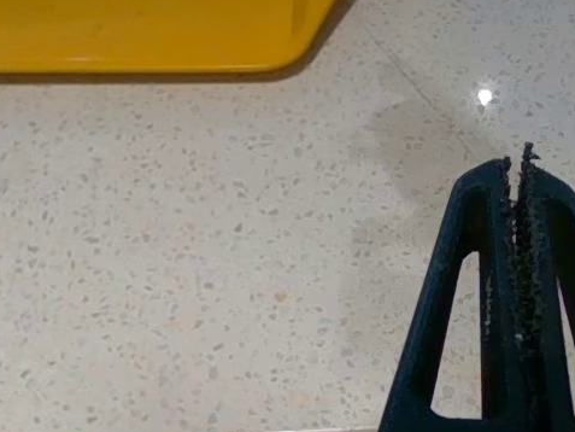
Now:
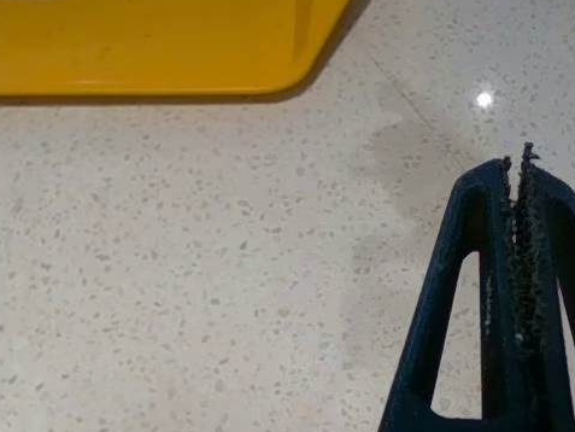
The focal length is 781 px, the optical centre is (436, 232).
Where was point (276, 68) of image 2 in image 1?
[274, 46]
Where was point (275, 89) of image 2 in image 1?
[272, 68]
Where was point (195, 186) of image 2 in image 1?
[189, 166]
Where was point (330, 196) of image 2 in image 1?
[329, 176]
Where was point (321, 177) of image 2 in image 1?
[319, 158]
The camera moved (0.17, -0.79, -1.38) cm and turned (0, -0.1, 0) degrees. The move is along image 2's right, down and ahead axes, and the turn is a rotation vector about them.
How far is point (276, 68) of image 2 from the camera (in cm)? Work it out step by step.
Match in image 1: (274, 46)
Lens distortion: small
Corrected for the turn = (274, 46) rotated by (0, 0.1, 0) degrees = (275, 46)
Shift in y = 46 - 68 = -22 px
Pixels from centre = 46 - 232 = -186 px
Depth = (focal length * move down - pixels from centre * move ahead) / shift = (781 * (-0.79) - (-186) * (-1.38)) / (-22) = (-616.99 - 256.68) / (-22) = -873.67 / (-22) = 39.7 cm
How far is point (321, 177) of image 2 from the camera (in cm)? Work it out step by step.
Match in image 1: (319, 158)
Lens distortion: small
Corrected for the turn = (319, 158) rotated by (0, 0.1, 0) degrees = (320, 158)
Shift in y = 158 - 177 = -19 px
Pixels from centre = 158 - 232 = -74 px
Depth = (focal length * move down - pixels from centre * move ahead) / shift = (781 * (-0.79) - (-74) * (-1.38)) / (-19) = (-616.99 - 102.12) / (-19) = -719.11 / (-19) = 37.8 cm
